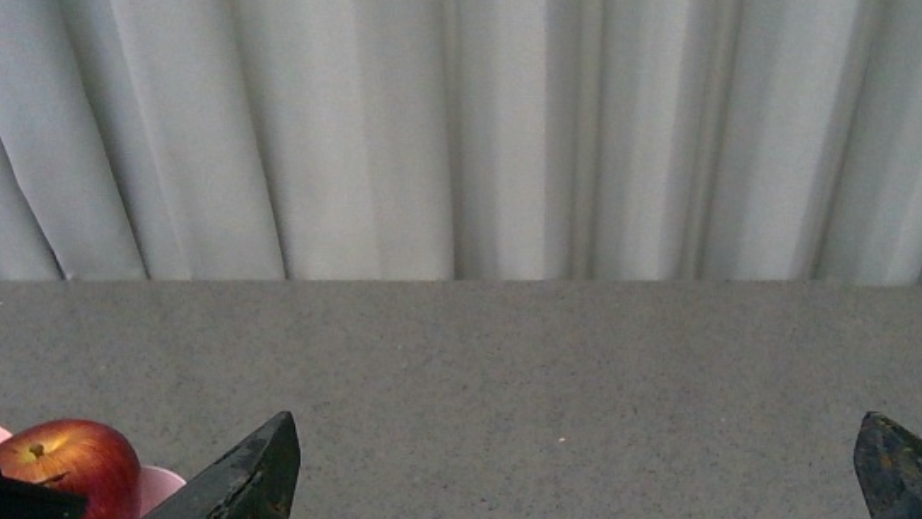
The lateral shift required before the jaws line up with the apple at (x=81, y=456) is 23 cm to the left.
For the fingertips to be even with the apple at (x=81, y=456), the arm must advance 18 cm.
